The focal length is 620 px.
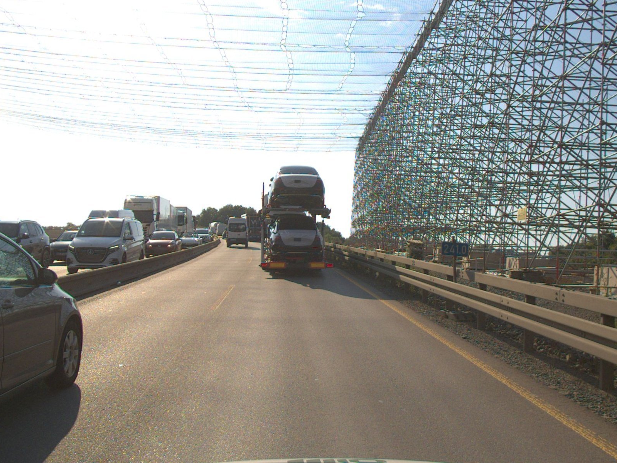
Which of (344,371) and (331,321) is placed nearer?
(344,371)

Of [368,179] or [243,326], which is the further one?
[368,179]

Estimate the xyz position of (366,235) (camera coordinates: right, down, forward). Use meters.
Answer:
(7.20, 0.44, 77.65)

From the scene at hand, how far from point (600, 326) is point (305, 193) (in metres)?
15.4

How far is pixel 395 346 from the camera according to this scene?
27.9 feet

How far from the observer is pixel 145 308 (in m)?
12.0

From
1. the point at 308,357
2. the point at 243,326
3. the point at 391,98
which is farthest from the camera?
the point at 391,98

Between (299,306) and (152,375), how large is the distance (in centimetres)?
652

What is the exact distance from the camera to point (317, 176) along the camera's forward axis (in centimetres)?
2106

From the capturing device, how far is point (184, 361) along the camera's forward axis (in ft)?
23.9

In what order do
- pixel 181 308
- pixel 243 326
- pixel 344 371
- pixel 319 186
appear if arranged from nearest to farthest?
pixel 344 371 → pixel 243 326 → pixel 181 308 → pixel 319 186

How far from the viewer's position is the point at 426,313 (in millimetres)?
12038

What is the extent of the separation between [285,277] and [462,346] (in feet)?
41.8

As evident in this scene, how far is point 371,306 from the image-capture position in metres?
13.1

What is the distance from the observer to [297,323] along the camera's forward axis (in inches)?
408

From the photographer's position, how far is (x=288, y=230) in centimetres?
2122

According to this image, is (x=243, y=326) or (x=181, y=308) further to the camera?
(x=181, y=308)

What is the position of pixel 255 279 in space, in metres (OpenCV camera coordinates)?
(-1.68, 1.48, 19.93)

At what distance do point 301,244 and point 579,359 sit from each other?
13.7 m

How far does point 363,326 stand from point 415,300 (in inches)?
173

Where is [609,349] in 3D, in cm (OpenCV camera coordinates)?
(281, 105, 585)

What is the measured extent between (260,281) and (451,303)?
8.18m

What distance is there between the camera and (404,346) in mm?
8561
